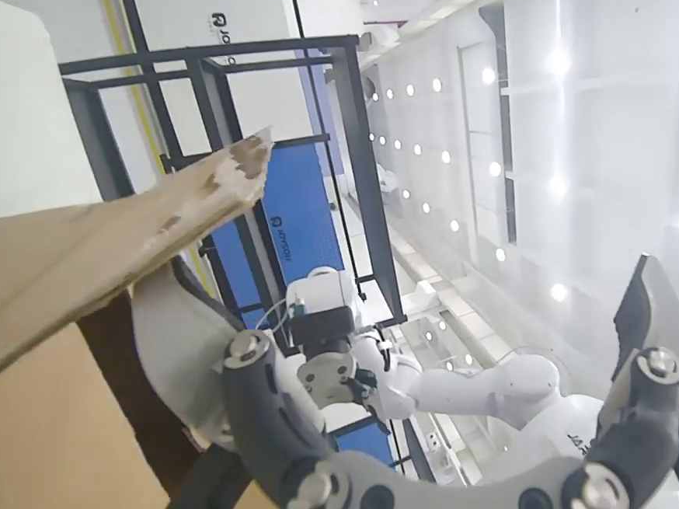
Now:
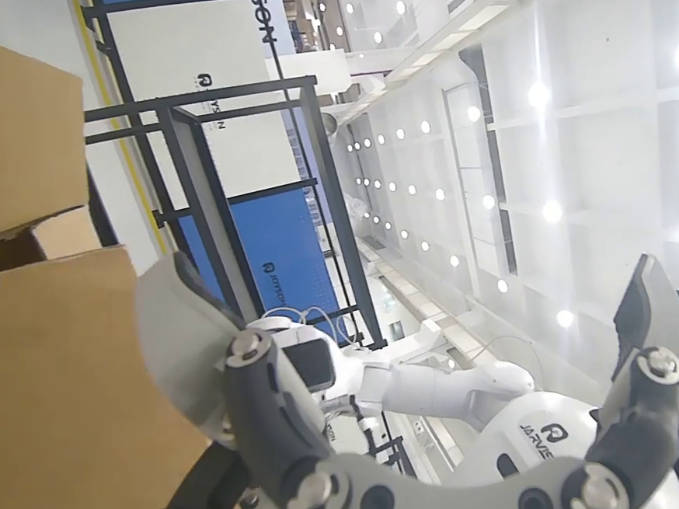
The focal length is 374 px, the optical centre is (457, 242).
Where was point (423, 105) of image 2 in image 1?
[437, 61]
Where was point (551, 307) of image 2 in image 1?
[546, 279]
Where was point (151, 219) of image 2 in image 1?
[158, 164]
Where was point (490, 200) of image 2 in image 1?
[496, 167]
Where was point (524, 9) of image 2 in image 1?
out of view
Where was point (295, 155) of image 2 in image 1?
[309, 109]
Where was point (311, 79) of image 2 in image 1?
[349, 41]
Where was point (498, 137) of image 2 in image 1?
[511, 102]
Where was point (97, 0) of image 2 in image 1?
out of view
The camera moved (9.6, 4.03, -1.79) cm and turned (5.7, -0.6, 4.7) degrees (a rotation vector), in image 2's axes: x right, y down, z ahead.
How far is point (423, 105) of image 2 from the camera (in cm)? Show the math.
Match in image 1: (437, 61)
Lens distortion: small
With the camera's turn undone = (437, 61) rotated by (-5.7, 0.6, -4.7) degrees = (429, 107)
Shift in x = 429 − 423 = 6 px, too small to triangulate
Estimated depth ≈ 682.0 cm
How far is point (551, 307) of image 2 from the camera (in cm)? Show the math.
Match in image 1: (546, 279)
Lens distortion: small
With the camera's turn undone = (546, 279) rotated by (-5.7, 0.6, -4.7) degrees = (556, 309)
Shift in x = 556 − 551 = 5 px, too small to triangulate
Estimated depth ≈ 587.4 cm
